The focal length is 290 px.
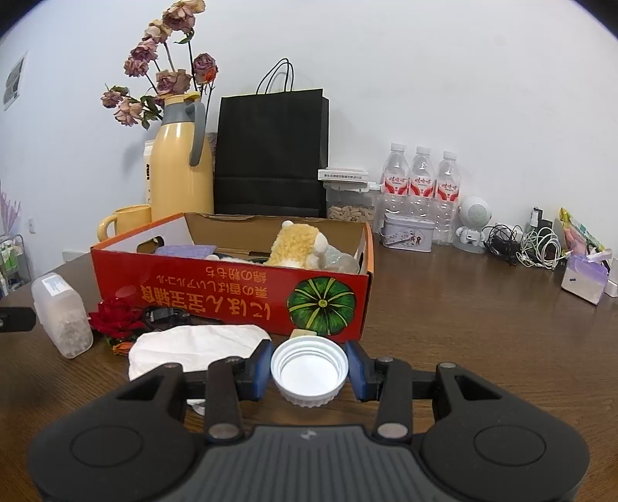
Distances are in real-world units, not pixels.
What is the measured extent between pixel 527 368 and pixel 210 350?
29.7cm

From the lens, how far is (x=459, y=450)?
0.046 metres

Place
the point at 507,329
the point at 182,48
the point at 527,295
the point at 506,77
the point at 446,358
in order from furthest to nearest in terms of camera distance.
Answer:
1. the point at 182,48
2. the point at 506,77
3. the point at 527,295
4. the point at 507,329
5. the point at 446,358

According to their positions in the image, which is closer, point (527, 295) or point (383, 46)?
point (527, 295)

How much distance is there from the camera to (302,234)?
0.289 meters

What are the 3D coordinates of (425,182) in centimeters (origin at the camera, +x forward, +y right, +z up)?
(59.5, 26.5, 22.0)

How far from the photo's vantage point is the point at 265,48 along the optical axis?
58.1 cm

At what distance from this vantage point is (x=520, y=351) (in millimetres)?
245

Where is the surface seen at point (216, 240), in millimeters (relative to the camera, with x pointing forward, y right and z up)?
(495, -167, 70)

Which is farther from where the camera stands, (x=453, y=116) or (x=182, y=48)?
(x=182, y=48)

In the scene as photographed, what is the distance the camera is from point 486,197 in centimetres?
61.4

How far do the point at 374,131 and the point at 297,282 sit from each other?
55.1cm

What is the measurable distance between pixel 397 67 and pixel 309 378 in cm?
74.0

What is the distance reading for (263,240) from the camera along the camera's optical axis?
18.88 inches

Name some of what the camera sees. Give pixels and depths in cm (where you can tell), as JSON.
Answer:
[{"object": "white screw cap", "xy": [309, 371], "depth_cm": 12.1}, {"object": "yellow plush toy", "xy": [297, 247], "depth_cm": 28.4}, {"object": "purple cloth", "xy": [189, 250]}, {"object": "desk", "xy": [483, 328], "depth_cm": 29.2}, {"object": "clear crumpled bag", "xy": [340, 261]}, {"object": "crumpled white cloth", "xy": [197, 346], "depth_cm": 20.2}]

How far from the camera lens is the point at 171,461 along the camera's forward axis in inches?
1.68

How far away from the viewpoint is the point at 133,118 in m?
0.511

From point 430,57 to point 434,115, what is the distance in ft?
0.549
